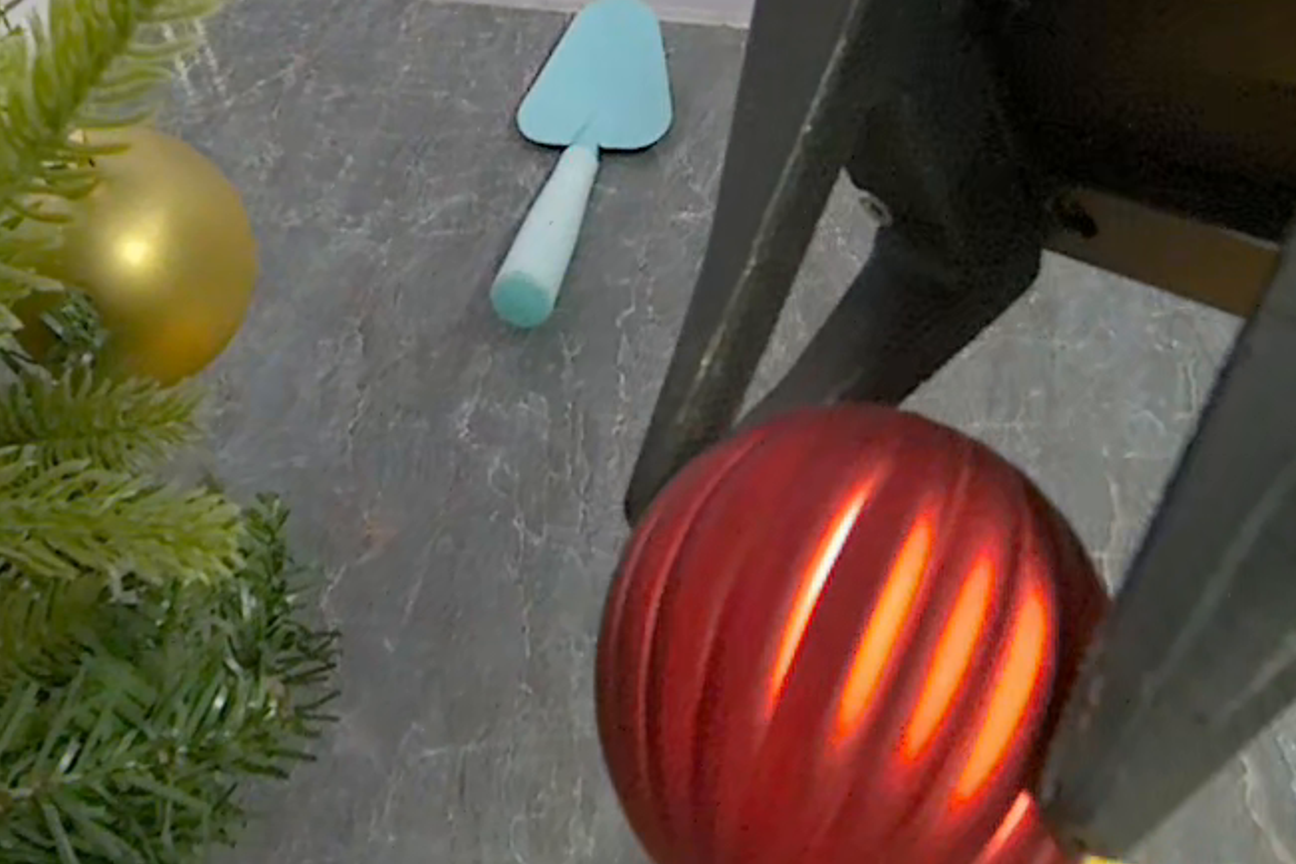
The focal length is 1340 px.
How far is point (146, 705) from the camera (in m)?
0.240
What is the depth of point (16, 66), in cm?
17.0
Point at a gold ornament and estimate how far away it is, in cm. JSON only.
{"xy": [160, 259], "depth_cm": 29.2}
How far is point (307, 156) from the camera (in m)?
0.654
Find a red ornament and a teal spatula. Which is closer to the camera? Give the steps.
Red ornament: pixel (851, 608), depth ≈ 11.6 cm
Teal spatula: pixel (598, 102), depth ≈ 63.6 cm
Depths: 11.6 < 63.6
Answer: red ornament
